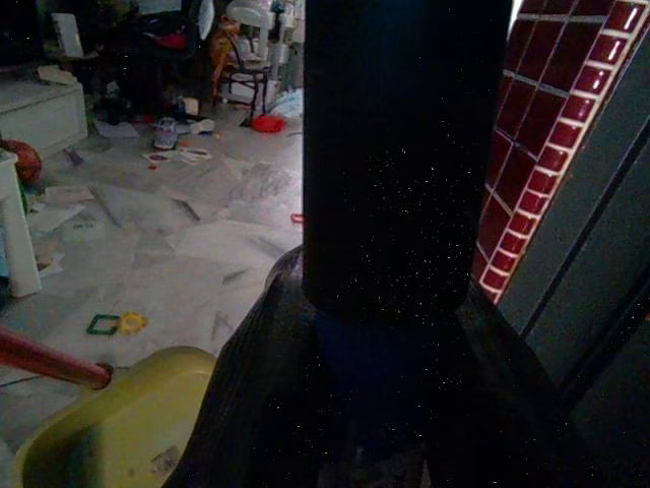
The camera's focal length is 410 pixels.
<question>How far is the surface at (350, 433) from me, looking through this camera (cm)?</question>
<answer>The surface at (350, 433) sits about 6.3 cm away.</answer>
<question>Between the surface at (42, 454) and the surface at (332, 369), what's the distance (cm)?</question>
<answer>About 54.6 cm, straight-line.</answer>
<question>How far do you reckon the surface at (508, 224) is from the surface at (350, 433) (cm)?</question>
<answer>Close to 35.6 cm.</answer>
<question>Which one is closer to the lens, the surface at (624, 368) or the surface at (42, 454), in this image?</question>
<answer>Looks like the surface at (624, 368).</answer>
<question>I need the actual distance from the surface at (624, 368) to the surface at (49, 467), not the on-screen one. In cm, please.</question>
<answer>Roughly 60.3 cm in a straight line.</answer>
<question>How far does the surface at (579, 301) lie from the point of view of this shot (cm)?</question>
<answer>I'd say 35.6 cm.</answer>
